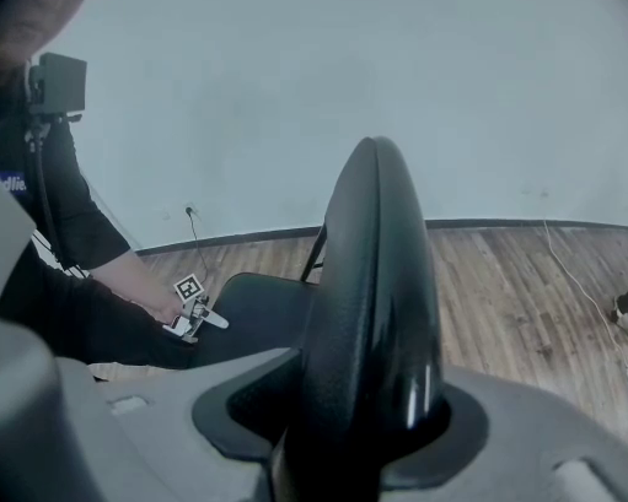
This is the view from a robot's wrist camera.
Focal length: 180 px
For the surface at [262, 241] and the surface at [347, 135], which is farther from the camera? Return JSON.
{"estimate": "surface at [262, 241]"}
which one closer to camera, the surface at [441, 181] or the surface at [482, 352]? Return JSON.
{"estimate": "surface at [482, 352]"}
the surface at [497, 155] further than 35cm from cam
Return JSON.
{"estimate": true}
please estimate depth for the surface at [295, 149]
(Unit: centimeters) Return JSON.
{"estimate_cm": 85.9}
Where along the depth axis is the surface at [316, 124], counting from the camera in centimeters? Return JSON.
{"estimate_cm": 76.1}
